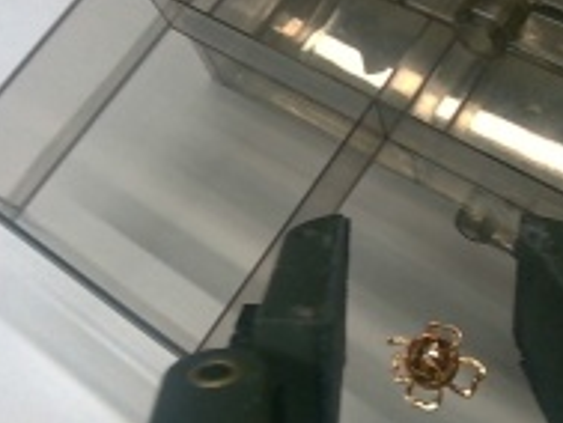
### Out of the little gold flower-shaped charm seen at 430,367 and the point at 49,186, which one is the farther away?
the point at 49,186

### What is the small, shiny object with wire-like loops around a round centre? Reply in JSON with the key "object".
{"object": "gold flower-shaped charm"}

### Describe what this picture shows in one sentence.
A gripper's dark jaws are open around a small gold flower-like ornament, with a clear plastic box with compartments on a pale surface.

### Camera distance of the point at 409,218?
18.2 cm

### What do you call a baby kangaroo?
A joey

